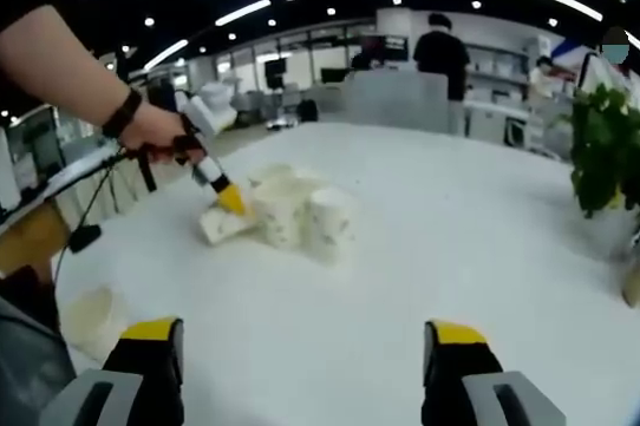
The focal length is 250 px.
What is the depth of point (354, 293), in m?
0.272
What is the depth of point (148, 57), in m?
4.322
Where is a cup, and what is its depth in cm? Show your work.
Location: (331, 235)
Opposite edges: (331, 188), (331, 262)
Apparent span = 262 - 188 = 74 px
Real span ~ 9.5 cm
Depth = focal length * real span / apparent span = 250 * 9.5 / 74 = 32.1 cm
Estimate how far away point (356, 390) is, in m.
0.172
